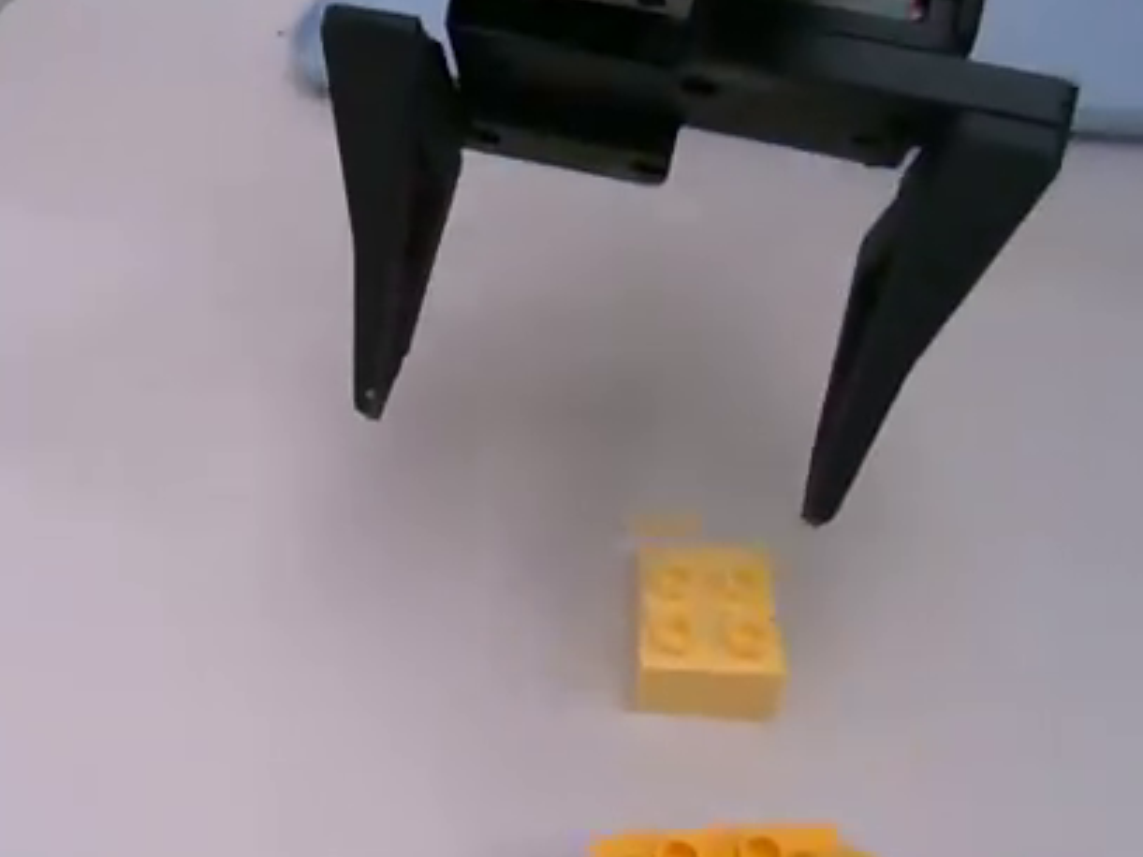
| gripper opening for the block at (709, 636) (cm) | 3.1 |
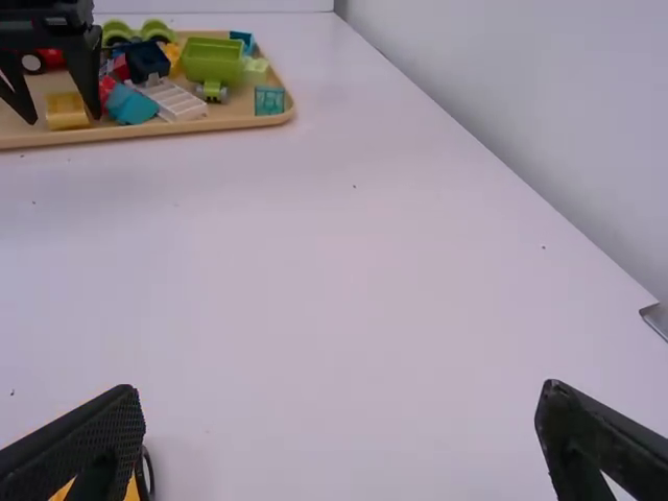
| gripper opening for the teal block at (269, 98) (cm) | 3.3 |
